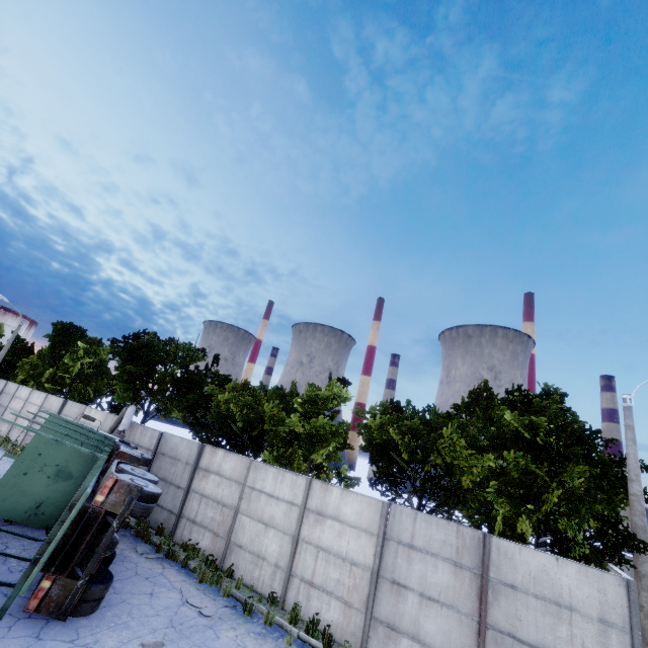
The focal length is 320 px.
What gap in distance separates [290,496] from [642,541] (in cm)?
1033

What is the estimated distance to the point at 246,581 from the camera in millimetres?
10812

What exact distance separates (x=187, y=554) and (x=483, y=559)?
32.4 feet

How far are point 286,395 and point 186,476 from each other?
6412 mm

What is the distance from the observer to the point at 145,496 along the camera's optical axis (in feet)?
27.0

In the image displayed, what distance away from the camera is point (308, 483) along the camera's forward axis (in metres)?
11.1

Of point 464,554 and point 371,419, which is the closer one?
point 464,554

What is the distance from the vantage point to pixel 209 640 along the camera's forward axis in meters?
7.69

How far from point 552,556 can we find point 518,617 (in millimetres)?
1566

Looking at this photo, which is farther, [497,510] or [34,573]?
[497,510]

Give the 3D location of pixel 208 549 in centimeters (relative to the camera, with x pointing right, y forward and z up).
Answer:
(-430, 1201, -835)

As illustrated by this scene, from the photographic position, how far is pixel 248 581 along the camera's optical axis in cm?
1078

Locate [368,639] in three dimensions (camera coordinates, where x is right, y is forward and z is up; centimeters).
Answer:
(117, 864, -841)

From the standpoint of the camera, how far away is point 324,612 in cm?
936

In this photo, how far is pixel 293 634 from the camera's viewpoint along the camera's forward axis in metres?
8.72

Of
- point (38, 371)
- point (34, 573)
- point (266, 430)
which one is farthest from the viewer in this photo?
point (38, 371)

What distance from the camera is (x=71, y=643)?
6.54 meters

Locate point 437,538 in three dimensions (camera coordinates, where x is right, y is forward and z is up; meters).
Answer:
(3.17, 9.01, -5.95)

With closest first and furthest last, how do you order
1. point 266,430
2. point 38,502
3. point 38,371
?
point 38,502 → point 266,430 → point 38,371

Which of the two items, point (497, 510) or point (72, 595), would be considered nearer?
point (72, 595)

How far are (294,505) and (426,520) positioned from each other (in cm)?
439

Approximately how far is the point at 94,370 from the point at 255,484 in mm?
24376

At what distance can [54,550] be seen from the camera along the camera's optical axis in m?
7.15
